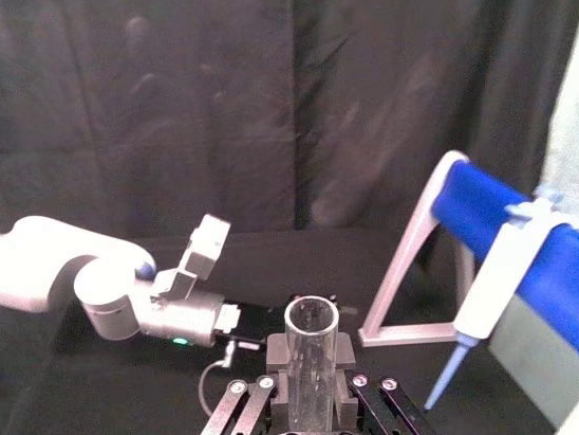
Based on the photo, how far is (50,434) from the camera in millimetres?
439

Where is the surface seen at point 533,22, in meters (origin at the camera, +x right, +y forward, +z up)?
(0.420, 0.724, 0.336)

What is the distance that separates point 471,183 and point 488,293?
0.136 metres

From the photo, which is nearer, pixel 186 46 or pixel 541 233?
pixel 541 233

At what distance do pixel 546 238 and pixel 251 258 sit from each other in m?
0.532

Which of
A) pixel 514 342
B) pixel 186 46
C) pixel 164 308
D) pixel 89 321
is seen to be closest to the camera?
pixel 164 308

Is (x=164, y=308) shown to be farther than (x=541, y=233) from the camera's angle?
Yes

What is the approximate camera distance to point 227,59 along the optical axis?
725 millimetres

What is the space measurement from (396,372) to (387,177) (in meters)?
0.421

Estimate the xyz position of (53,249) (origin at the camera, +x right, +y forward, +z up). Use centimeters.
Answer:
(-25.9, 44.7, -3.5)

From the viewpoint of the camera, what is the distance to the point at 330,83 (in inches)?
30.02

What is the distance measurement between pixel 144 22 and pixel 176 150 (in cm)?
22.5

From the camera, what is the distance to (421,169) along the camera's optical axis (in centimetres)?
84.6

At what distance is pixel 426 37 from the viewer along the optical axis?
0.742 metres

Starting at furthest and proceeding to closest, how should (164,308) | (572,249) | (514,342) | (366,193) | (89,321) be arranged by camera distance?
1. (514,342)
2. (366,193)
3. (89,321)
4. (164,308)
5. (572,249)

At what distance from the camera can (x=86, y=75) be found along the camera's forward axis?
716 mm

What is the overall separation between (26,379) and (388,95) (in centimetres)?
107.2

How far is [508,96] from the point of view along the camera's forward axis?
2.570ft

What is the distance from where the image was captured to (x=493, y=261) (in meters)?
0.344

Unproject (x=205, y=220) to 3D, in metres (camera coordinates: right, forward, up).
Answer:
(-0.071, 0.348, -0.003)

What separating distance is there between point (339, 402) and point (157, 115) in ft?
2.293

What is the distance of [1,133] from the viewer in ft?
2.441

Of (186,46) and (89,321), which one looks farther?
(186,46)
